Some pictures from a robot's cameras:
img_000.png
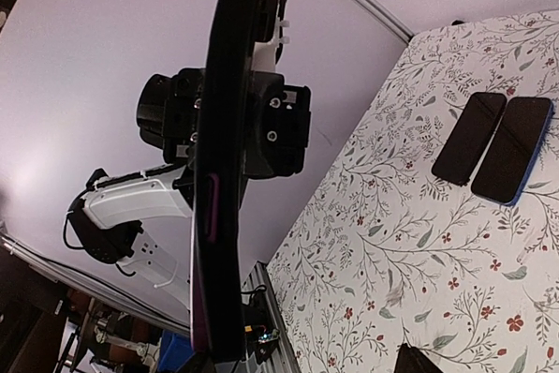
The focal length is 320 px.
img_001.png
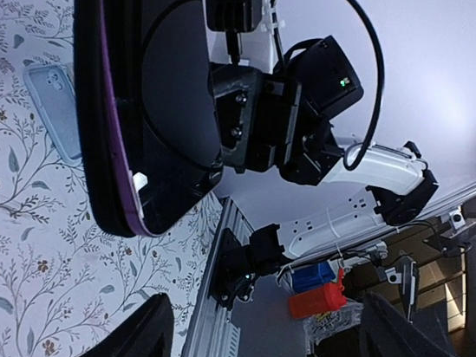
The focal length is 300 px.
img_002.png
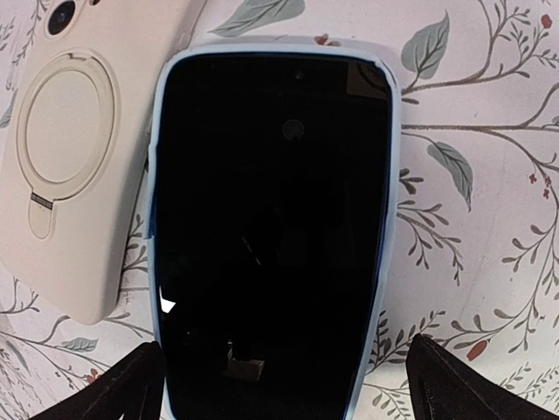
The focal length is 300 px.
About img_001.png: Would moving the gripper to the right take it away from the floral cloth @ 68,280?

yes

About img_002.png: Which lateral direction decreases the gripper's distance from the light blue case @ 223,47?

left

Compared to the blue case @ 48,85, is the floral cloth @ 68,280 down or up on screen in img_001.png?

down

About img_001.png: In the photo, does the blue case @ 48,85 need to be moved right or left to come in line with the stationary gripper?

right

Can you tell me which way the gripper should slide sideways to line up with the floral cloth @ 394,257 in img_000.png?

right

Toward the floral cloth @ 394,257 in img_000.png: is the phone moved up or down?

down

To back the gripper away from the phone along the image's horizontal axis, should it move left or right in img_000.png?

left

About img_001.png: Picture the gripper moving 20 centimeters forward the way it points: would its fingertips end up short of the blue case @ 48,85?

yes

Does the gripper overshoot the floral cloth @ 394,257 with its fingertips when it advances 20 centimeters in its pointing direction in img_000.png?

no

